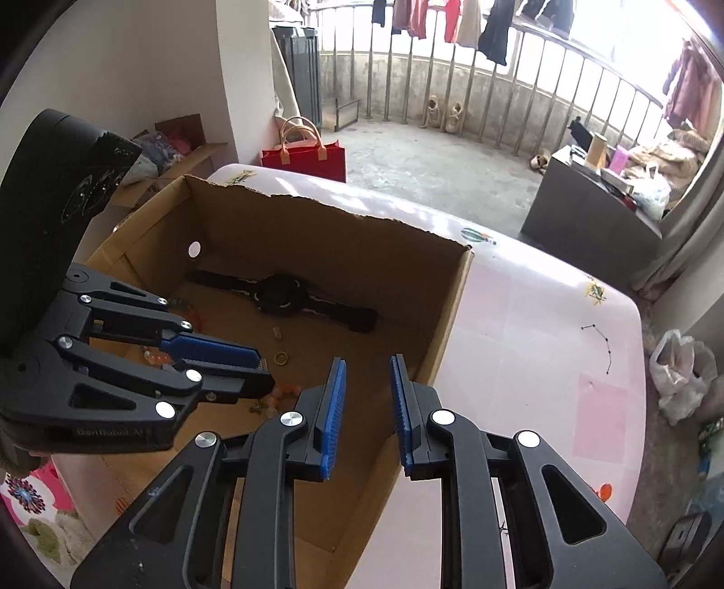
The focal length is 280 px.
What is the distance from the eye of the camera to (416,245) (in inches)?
7.04

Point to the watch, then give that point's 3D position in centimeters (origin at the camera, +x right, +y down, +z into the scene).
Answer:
[280, 294], at (-8.4, 0.1, 24.8)

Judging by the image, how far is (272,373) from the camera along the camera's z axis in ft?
0.708

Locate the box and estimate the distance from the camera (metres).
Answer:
(343,244), 0.206 metres

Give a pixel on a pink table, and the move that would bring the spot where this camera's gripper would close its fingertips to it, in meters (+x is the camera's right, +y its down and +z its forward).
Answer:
(543, 317), offset (0.185, -0.011, 0.129)

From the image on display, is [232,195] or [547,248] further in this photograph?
[547,248]

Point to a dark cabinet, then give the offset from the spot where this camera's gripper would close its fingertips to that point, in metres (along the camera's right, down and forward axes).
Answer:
[588, 217], offset (0.801, -0.319, 0.635)

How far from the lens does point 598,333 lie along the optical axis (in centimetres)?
24.6

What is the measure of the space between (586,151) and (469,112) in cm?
99.0

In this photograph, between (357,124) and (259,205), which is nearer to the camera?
(259,205)

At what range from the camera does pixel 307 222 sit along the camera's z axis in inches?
8.12

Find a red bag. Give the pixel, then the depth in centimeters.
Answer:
(302, 159), 100.2 centimeters

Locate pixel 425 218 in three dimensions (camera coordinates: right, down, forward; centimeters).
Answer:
(7.0, -9.9, 34.7)

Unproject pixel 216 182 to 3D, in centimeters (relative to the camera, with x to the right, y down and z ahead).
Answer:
(-27.6, -19.9, 41.0)

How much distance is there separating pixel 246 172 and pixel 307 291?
0.317 metres

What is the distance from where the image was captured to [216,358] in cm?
12.5

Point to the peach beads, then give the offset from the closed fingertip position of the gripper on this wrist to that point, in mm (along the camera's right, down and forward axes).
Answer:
(285, 389), offset (-71, 41, 77)

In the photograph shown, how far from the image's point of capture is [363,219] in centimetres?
18.3

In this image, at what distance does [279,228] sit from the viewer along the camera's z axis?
0.222 m

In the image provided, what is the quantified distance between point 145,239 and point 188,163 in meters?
0.815

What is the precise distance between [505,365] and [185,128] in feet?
4.375

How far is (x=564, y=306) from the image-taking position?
267 millimetres
